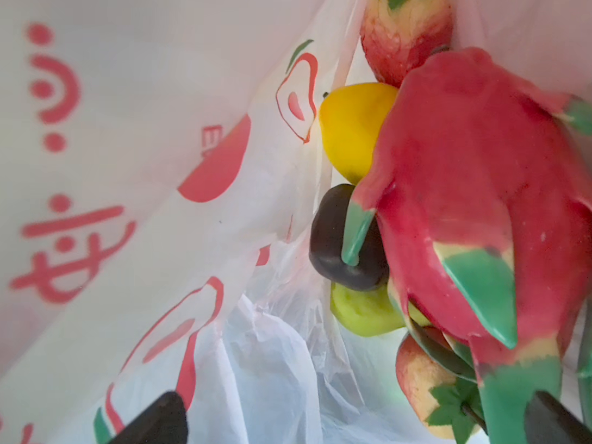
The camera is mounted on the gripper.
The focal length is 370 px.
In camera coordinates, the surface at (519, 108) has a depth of 123 millimetres.
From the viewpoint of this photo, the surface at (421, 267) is 132 millimetres away.
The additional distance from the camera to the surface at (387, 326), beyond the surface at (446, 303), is 105 millimetres.
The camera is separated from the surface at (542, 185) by 113 millimetres.
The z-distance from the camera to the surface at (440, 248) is 120 millimetres.
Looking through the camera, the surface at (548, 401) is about 84 millimetres away.
